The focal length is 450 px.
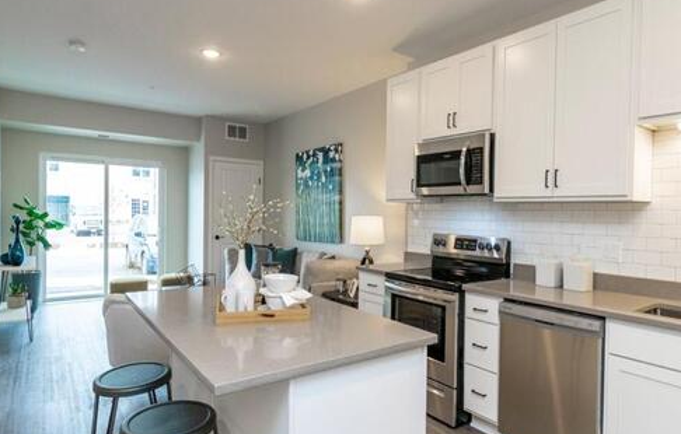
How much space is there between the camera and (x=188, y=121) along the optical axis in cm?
684

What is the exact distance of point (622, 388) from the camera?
207cm

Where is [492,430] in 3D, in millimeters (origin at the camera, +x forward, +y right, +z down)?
(2768, 960, 1347)

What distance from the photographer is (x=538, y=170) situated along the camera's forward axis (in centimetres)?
274

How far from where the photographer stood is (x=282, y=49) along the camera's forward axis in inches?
153

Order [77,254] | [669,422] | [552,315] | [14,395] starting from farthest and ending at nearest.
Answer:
[77,254]
[14,395]
[552,315]
[669,422]

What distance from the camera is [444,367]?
2.94 metres

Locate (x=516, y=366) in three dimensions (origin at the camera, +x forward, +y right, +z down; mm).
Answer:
(2510, 1005, 852)

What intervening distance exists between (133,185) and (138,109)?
57.9 inches

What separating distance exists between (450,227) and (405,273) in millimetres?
636

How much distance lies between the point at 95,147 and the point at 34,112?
1.23m

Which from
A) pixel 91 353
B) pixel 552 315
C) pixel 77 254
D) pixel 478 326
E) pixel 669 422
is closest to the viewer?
pixel 669 422

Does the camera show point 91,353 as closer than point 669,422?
No

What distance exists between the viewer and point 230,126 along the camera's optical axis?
22.5ft

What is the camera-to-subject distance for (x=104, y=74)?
15.7 feet

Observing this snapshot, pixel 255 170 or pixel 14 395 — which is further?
pixel 255 170

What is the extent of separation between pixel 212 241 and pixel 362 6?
4.59 m

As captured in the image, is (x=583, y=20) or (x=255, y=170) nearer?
(x=583, y=20)

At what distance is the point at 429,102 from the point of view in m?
3.46

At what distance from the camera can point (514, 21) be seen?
10.5 feet

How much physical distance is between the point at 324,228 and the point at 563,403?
3618 millimetres

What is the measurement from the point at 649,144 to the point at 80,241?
24.0 ft

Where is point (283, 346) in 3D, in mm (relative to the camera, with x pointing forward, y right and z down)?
(1524, -192, 443)
